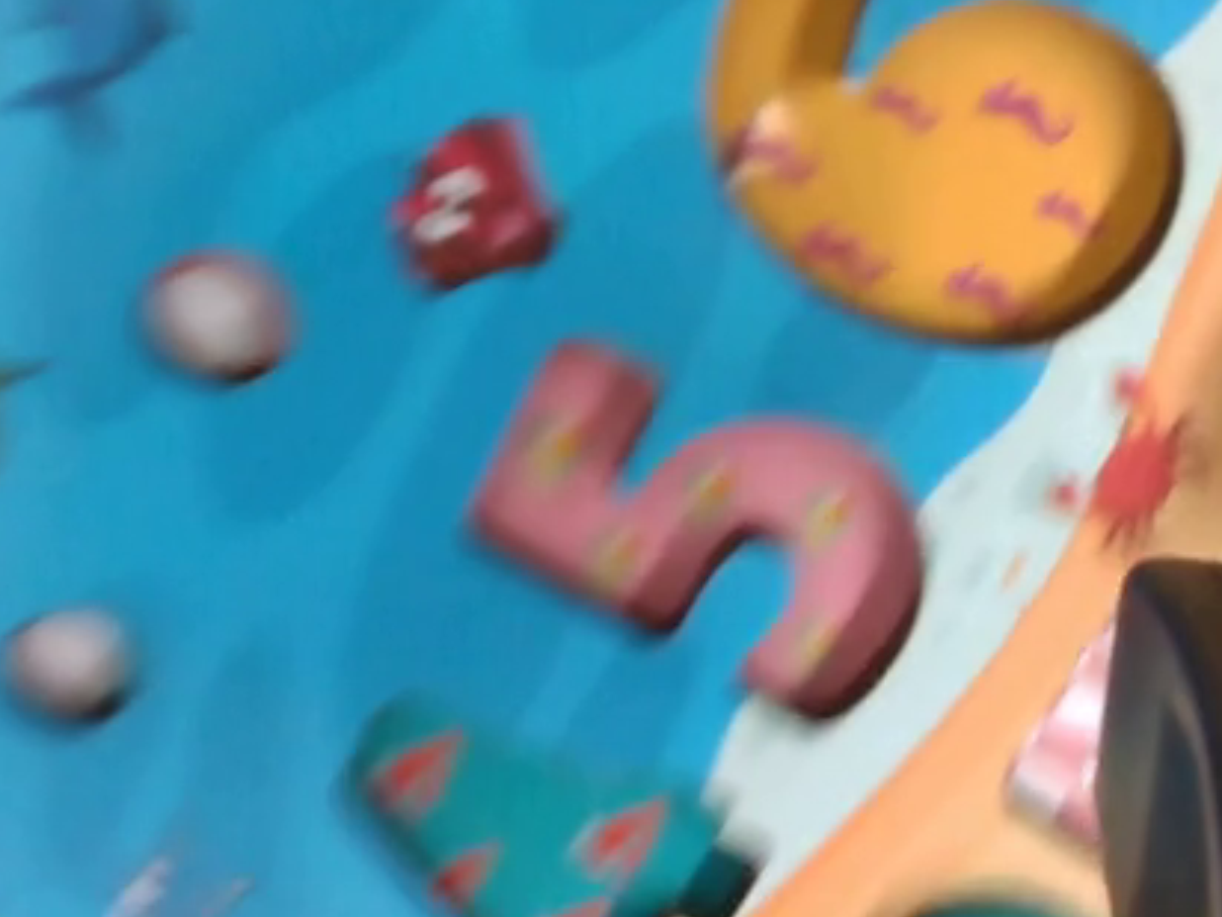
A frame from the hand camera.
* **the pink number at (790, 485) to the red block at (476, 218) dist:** 1.4 inches
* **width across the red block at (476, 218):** 0.5 inches
